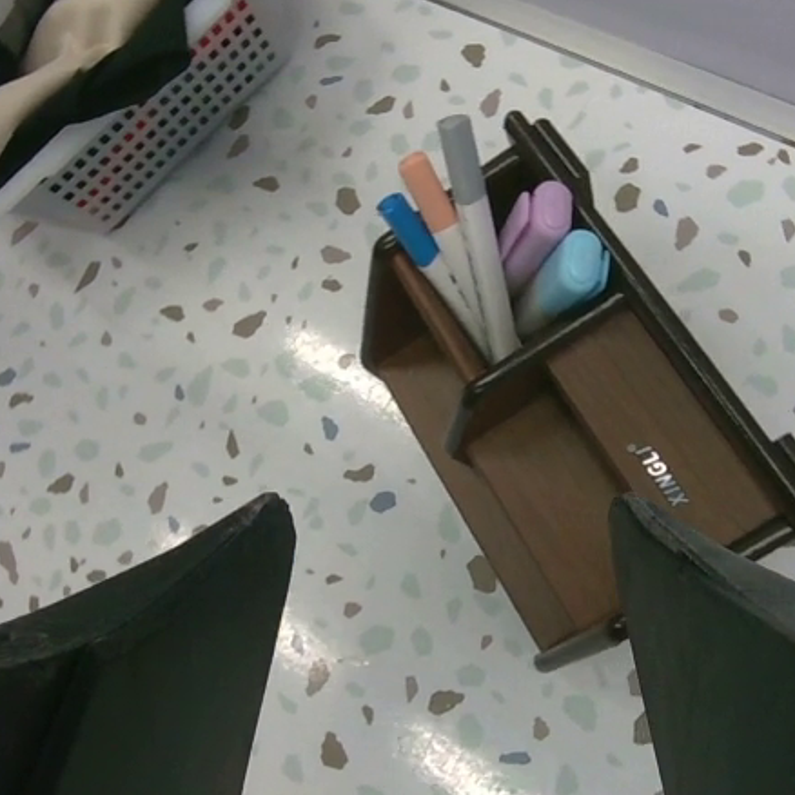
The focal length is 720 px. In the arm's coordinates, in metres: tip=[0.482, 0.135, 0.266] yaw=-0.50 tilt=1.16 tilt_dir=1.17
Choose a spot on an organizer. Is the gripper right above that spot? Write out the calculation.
Organizer: at (623, 454)
Where the gripper would land: (538, 563)
Gap right in the image ≈ 0.036 m
Gap up in the image ≈ 0.036 m
Image right, in the arm's axes = (cos(yaw), sin(yaw)) = (cos(-0.50), sin(-0.50)) = (0.878, -0.479)
Image up, in the arm's axes = (-sin(yaw), cos(yaw)) = (0.479, 0.878)
Move = gap right * image right + gap up * image up = 0.036 * (0.878, -0.479) + 0.036 * (0.479, 0.878) = (0.049, 0.014) m
Target = tip + move = (0.482, 0.135) + (0.049, 0.014) = (0.531, 0.149) m
Length of the move = sqrt(0.049^2 + 0.014^2) = 0.051 m
Lined up (within 0.02 m)? 0.051 >= 0.02, so no
